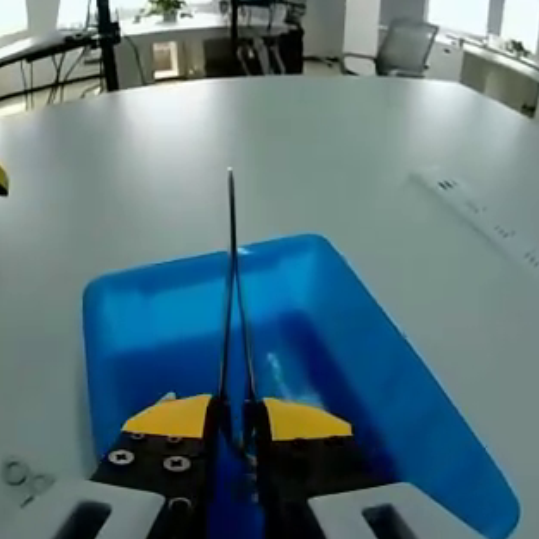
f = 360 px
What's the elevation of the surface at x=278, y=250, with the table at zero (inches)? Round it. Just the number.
2
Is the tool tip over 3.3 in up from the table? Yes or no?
No
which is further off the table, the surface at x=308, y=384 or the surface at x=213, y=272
surface at x=213, y=272
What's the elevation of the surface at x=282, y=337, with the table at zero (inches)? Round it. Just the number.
0
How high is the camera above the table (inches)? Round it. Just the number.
6
